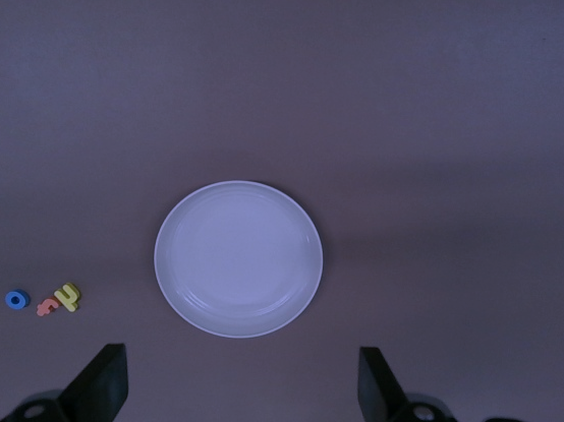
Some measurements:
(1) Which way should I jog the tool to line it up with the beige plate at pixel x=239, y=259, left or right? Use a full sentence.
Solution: The beige plate at pixel x=239, y=259 is positioned to the gripper's left.
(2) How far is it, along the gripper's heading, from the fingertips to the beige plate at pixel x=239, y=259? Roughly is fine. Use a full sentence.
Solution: In the pointing direction, the distance still to close between the jaws and the beige plate at pixel x=239, y=259 is 13 in.
